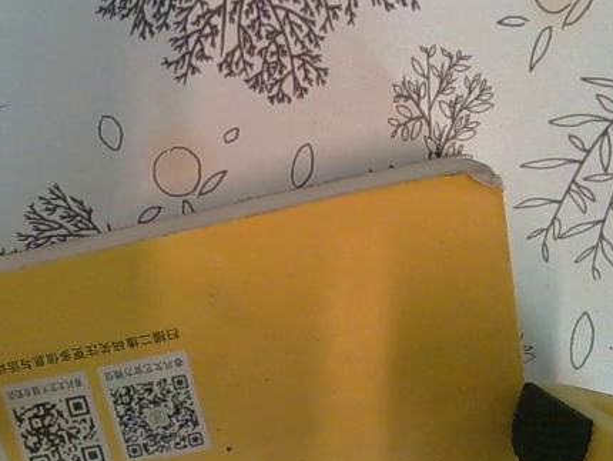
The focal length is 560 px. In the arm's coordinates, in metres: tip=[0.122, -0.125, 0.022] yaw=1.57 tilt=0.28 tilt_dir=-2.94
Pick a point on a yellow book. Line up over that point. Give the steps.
Yellow book: pixel (271, 318)
Where the gripper would land: (239, 416)
Error right in the picture ≈ 0.005 m
Error up in the picture ≈ 0.018 m
Picture right, in the arm's axes = (cos(yaw), sin(yaw)) = (cos(1.57), sin(1.57)) = (0.001, 1.000)
Picture up, in the arm's axes = (-sin(yaw), cos(yaw)) = (-1.000, 0.001)
Move = error right × picture right + error up × picture up = 0.005 × (0.001, 1.000) + 0.018 × (-1.000, 0.001) = (-0.018, 0.005) m
Goal = tip + move = (0.122, -0.125) + (-0.018, 0.005) = (0.104, -0.120) m
Distance to move = √((-0.018)² + 0.005²) = 0.019 m
Lined up before the move (within 0.02 m)? 0.019 < 0.02, so yes
